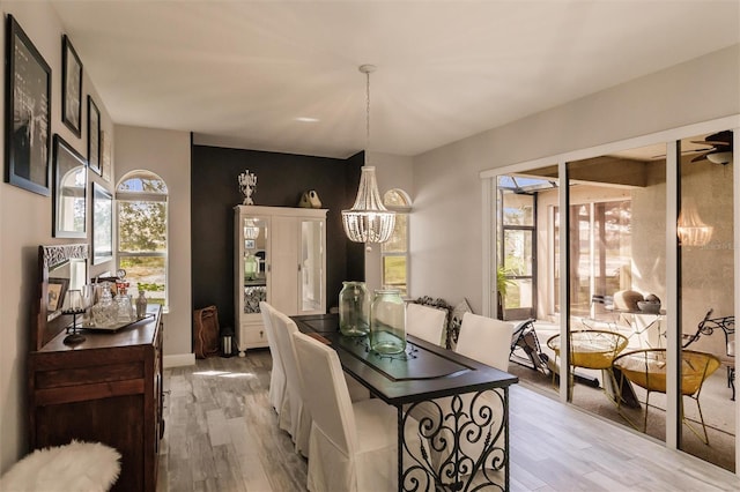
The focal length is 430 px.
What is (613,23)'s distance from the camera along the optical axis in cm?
243

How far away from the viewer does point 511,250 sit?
15.3ft

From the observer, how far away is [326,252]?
244 inches

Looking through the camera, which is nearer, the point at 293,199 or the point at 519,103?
the point at 519,103

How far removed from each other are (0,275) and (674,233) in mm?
3801

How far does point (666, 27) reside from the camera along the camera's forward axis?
8.09ft

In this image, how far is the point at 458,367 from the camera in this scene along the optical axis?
7.70 feet

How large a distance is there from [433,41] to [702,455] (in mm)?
3176

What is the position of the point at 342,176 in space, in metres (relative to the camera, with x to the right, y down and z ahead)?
(-0.40, -1.03, 6.34)

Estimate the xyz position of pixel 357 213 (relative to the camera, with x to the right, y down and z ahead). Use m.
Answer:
(-0.09, -0.25, 3.21)

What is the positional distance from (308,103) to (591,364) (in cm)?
333

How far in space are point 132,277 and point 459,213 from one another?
3.76 meters

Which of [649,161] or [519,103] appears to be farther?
[519,103]

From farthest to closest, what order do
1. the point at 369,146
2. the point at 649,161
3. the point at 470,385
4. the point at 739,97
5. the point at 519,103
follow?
the point at 369,146, the point at 519,103, the point at 649,161, the point at 739,97, the point at 470,385

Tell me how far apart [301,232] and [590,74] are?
3670 mm

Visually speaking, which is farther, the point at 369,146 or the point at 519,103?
the point at 369,146

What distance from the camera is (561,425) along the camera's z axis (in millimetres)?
3291

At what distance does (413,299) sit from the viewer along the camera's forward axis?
5902 millimetres

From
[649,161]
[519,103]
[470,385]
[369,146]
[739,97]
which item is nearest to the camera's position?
[470,385]

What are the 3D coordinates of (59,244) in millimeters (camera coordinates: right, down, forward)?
(-1823, -10, 2525)

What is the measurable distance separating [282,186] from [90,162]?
2.84m

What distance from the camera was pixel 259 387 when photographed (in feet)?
13.5

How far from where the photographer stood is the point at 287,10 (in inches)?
91.7
